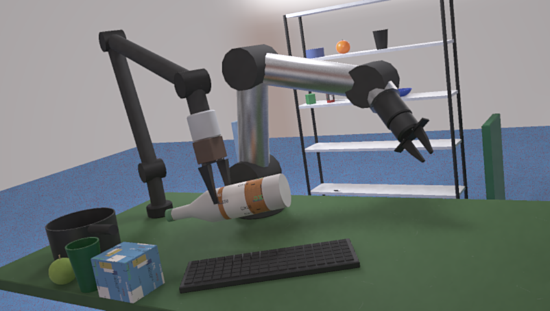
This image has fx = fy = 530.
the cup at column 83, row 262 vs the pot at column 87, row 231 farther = pot
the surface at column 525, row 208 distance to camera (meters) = 1.208
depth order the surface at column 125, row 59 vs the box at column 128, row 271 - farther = surface at column 125, row 59
